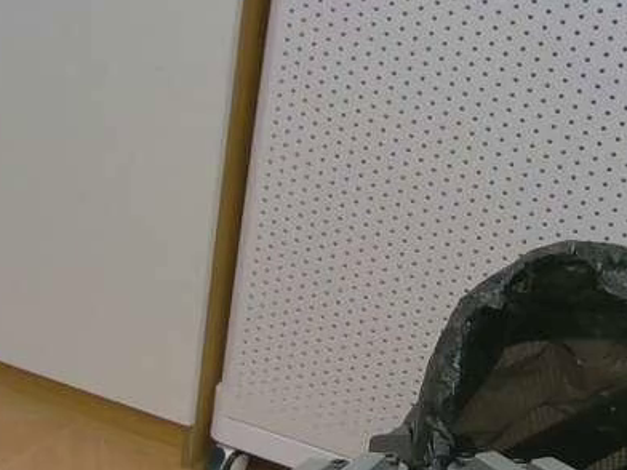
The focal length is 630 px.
Distance, the spot at column 272, row 167 to the spot at column 130, row 349? I need it in centimetres. Answer: 32.9 cm
Distance, the spot at column 61, row 395 to the spot at column 87, row 226? I need it in centimetres. Answer: 28.8 cm
Distance, the spot at column 293, row 282 to the spot at column 192, row 320? I need it in centimetres. Answer: 15.1 cm
Depth ordering question: the spot at column 61, row 395 in front of the spot at column 192, row 320 relative to the camera? Answer: No
